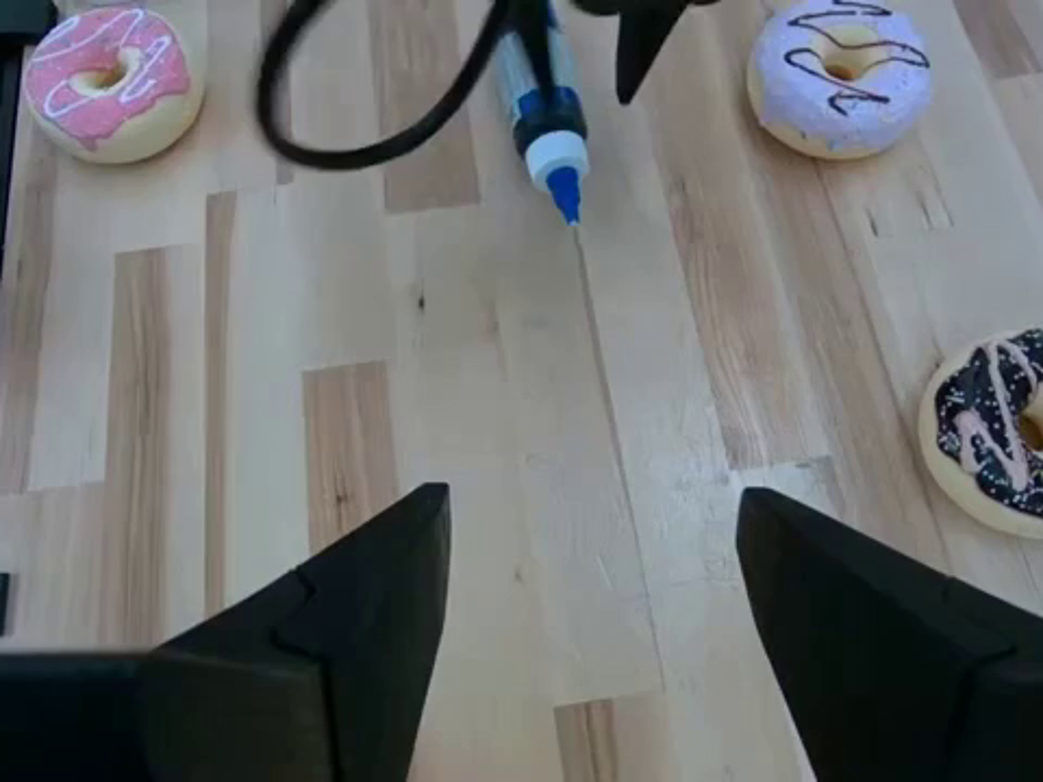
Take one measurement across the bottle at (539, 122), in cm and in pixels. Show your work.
Physical size ≈ 2.9 cm
Endpoints: (513, 130), (580, 112)
Size in pixels = √((580 - 513)² + (130 - 112)²) = 69 px
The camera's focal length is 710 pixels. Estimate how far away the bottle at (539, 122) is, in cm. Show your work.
Distance from the camera = focal length · physical size / size in pixels = 710 · 2.9 / 69 = 29.8 cm
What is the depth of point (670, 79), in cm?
36.0
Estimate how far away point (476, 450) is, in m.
0.30
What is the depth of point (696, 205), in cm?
33.7
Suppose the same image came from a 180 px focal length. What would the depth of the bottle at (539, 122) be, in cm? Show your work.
Distance from the camera = focal length · physical size / size in pixels = 180 · 2.9 / 69 = 7.6 cm
